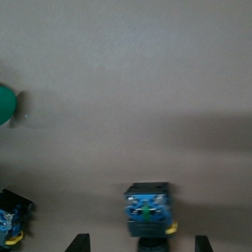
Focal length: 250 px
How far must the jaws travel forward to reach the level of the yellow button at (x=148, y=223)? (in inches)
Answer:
1.3 in from the fingertips.
